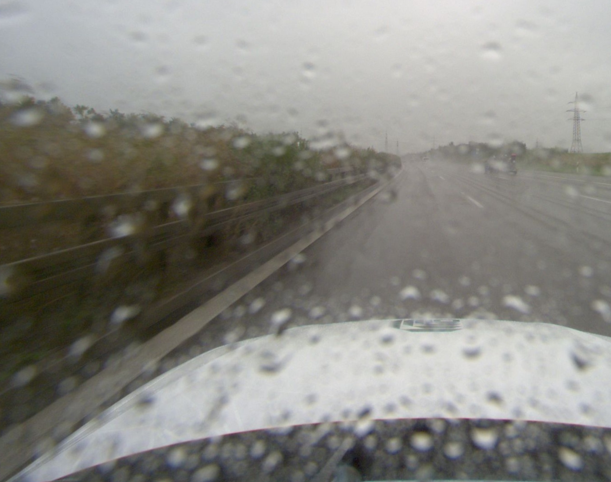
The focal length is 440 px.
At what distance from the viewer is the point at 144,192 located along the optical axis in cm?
641

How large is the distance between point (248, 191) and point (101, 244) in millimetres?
3861

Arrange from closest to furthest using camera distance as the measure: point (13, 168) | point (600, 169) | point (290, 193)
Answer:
point (13, 168), point (290, 193), point (600, 169)

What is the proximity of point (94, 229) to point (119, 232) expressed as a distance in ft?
1.07

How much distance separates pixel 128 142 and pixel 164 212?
100 centimetres

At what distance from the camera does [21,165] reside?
491cm

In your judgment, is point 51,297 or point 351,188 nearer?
point 51,297

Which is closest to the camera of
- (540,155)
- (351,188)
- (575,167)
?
(351,188)

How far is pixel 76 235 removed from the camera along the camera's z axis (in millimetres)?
5585

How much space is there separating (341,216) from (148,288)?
6.64 m

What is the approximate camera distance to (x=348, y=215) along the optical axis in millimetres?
12126

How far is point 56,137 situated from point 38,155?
0.40 metres

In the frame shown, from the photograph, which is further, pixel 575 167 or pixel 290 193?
pixel 575 167

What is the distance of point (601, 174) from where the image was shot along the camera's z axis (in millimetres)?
28864

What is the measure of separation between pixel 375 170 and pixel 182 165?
74.6 ft

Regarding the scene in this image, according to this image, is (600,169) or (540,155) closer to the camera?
(600,169)

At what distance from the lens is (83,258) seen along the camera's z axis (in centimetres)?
480

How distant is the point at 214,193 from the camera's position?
304 inches

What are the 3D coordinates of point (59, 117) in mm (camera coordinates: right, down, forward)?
(-2820, -1515, 5898)

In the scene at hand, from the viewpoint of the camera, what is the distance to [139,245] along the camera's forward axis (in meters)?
5.57

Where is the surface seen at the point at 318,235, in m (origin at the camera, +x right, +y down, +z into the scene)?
(0.34, -0.14, 9.23)

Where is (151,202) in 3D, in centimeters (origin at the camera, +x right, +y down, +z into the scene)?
(-180, -53, 604)

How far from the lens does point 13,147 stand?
4.68 meters
